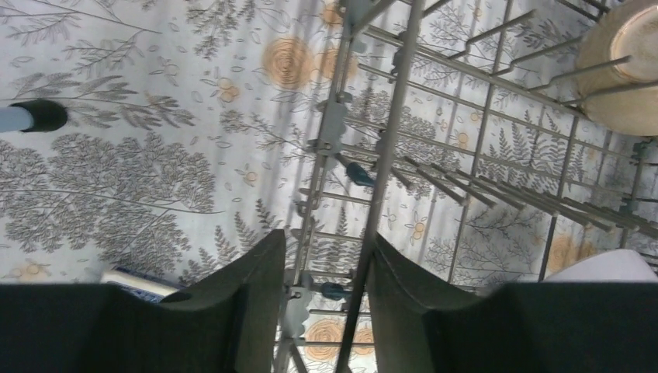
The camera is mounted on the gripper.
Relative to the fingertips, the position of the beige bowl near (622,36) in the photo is higher.
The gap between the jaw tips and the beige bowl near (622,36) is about 273 millimeters.
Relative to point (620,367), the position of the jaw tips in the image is higher.
